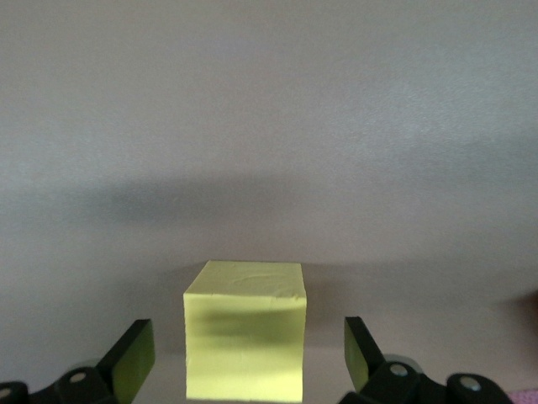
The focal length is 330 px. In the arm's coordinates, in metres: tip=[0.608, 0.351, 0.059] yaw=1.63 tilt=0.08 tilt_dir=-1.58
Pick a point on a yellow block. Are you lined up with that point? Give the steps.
Yellow block: at (245, 307)
Where the gripper would land: (249, 321)
Error right in the picture ~ -0.002 m
Error up in the picture ~ 0.007 m
Picture right, in the arm's axes = (cos(yaw), sin(yaw)) = (cos(1.63), sin(1.63)) = (-0.059, 0.998)
Picture up, in the arm's axes = (-sin(yaw), cos(yaw)) = (-0.998, -0.059)
Move = error right * picture right + error up * picture up = -0.002 * (-0.059, 0.998) + 0.007 * (-0.998, -0.059) = (-0.007, -0.002) m
Target = tip + move = (0.608, 0.351) + (-0.007, -0.002) = (0.601, 0.349) m
Distance to move = sqrt((-0.007)**2 + (-0.002)**2) = 0.007 m
Lined up (within 0.02 m)? 0.007 < 0.02, so yes
